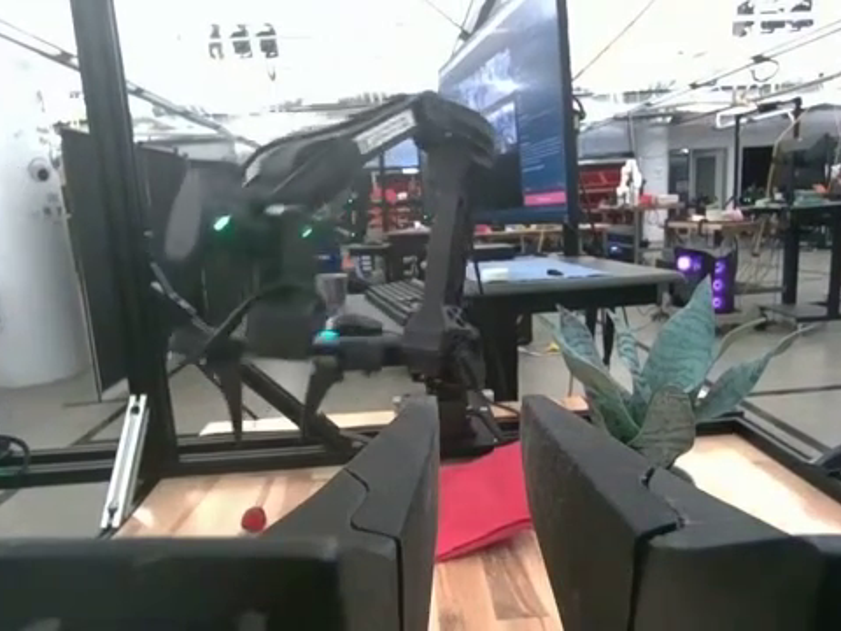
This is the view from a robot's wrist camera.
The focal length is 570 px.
1. Tell me the along-axis distance from the gripper's tips to the potted plant @ (652, 412). Give it in centimetres. Tell me briefly.
Close to 27.3 centimetres.
2. What's the sideways correction so the jaws line up with the potted plant @ (652, 412)? Give it in centimetres. Tell me briefly.
Close to 15.7 centimetres right.
